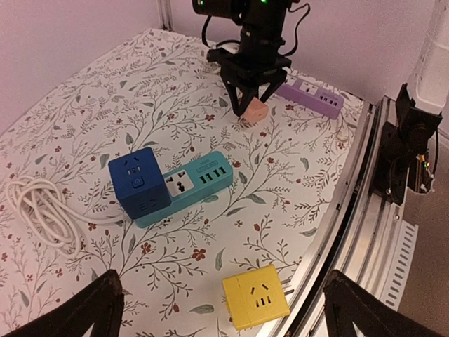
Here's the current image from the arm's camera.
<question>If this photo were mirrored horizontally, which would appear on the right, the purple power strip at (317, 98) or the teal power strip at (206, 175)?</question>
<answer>the teal power strip</answer>
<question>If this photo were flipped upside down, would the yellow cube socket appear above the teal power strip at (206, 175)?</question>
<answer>yes</answer>
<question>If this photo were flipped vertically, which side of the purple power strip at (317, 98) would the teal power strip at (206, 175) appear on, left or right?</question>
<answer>left</answer>
